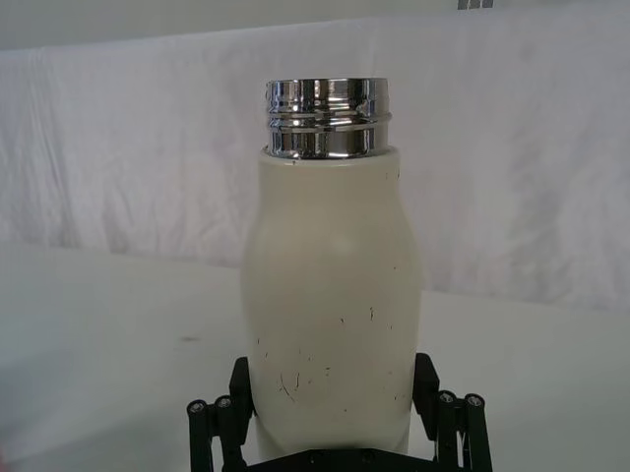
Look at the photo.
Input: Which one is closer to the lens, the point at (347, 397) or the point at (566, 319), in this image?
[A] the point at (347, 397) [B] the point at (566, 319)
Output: [A] the point at (347, 397)
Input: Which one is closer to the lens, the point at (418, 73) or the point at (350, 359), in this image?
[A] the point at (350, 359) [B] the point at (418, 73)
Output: [A] the point at (350, 359)
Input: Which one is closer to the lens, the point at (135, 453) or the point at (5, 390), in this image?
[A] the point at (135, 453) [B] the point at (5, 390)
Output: [A] the point at (135, 453)
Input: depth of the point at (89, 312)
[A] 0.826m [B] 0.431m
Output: [B] 0.431m
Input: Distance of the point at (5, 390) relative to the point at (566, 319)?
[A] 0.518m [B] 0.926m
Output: [A] 0.518m
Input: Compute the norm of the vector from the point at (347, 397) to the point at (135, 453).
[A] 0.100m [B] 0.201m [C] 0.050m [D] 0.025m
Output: [B] 0.201m
